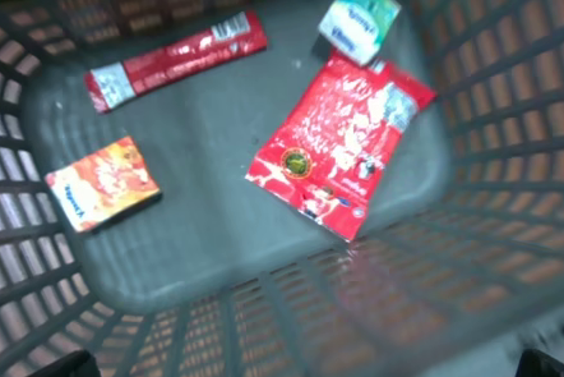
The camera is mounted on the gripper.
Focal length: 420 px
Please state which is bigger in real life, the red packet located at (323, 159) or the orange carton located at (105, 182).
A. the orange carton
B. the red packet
B
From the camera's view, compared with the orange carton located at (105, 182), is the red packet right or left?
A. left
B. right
B
